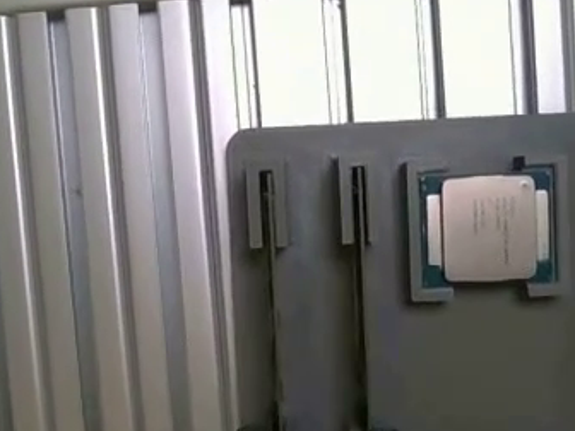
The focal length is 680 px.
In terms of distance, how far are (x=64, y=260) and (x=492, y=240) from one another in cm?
18.1

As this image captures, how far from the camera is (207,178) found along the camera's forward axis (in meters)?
0.293

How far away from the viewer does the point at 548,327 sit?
0.286 meters

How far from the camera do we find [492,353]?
286mm

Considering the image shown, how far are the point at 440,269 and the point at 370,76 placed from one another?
8.8cm

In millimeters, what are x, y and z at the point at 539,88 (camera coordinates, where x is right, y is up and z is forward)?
(107, 54, 295)

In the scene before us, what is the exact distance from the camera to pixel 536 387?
0.937ft

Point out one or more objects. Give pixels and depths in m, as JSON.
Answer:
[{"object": "ram", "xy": [360, 329], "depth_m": 0.282}]

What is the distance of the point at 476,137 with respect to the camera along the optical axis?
0.288m

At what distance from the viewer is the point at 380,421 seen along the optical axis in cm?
28.4

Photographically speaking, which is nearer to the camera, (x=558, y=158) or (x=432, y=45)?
(x=558, y=158)

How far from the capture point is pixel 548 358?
0.286 m

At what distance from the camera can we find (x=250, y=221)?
26.3cm

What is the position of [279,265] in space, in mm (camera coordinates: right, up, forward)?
(-3, -22, 285)

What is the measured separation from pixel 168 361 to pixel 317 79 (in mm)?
138

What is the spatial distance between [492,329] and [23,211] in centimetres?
20.9
